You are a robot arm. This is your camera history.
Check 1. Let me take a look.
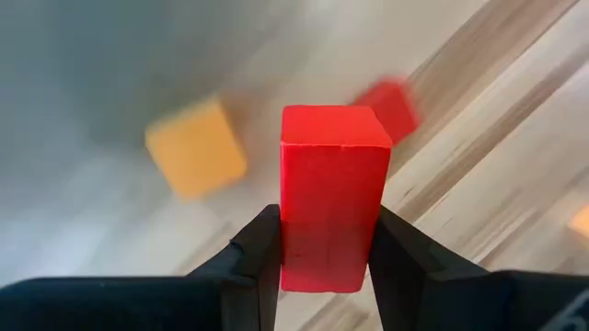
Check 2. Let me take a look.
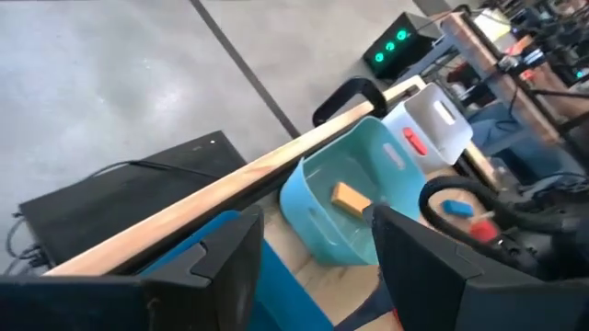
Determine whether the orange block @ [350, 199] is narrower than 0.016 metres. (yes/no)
No

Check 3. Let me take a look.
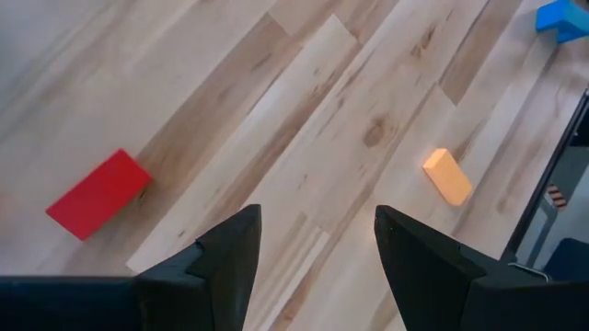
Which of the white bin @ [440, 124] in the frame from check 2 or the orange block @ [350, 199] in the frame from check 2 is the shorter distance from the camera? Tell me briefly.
The orange block.

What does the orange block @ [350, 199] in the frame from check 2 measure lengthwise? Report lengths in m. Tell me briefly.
Around 0.05 metres, longest side.

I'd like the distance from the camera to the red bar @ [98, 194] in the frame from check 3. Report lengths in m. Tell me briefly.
Depth: 0.20 metres.

